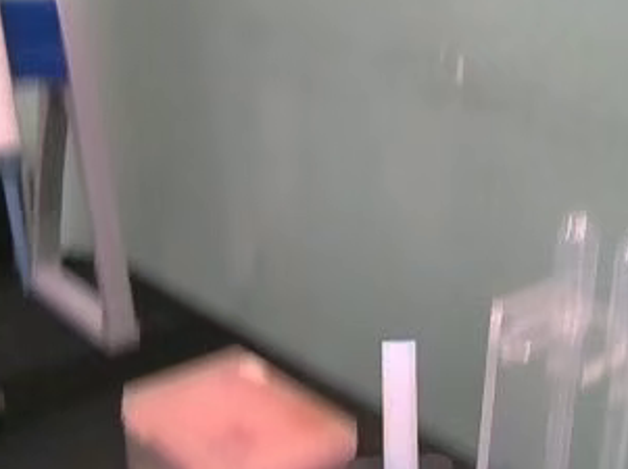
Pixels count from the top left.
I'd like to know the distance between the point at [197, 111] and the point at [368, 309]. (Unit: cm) approximately 40.2 centimeters
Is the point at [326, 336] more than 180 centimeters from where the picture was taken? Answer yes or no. no
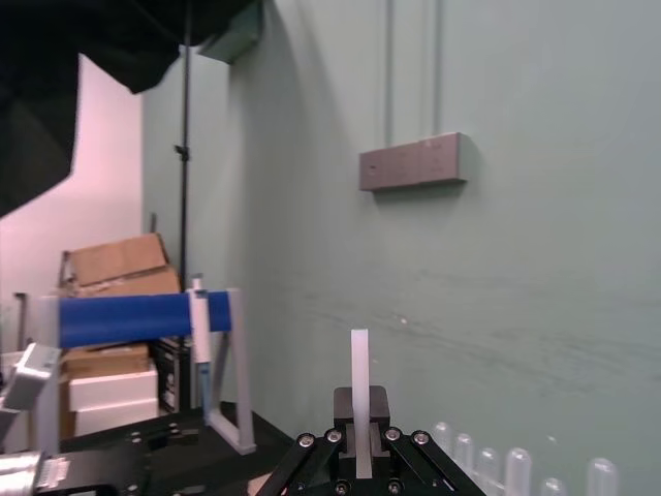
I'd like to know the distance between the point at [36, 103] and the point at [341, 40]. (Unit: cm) approximately 85.3 centimeters
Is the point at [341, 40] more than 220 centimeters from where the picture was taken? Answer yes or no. no
